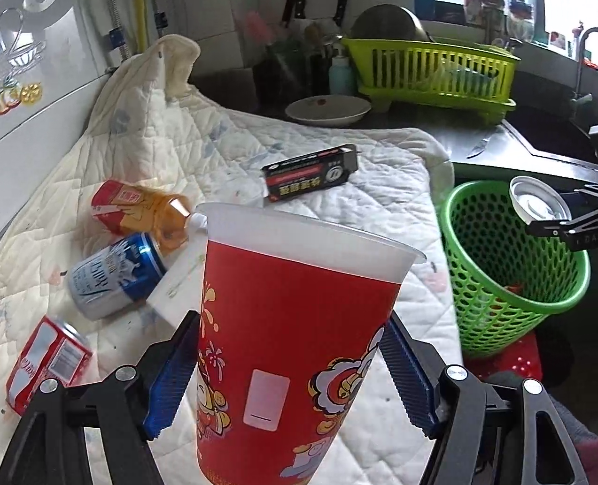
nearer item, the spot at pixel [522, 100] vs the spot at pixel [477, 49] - The spot at pixel [477, 49].
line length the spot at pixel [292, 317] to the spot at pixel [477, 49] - 66 cm.
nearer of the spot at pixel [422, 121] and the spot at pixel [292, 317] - The spot at pixel [292, 317].
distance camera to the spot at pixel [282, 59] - 65 cm.
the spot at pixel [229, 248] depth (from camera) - 8 cm.
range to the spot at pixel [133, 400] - 6 cm.
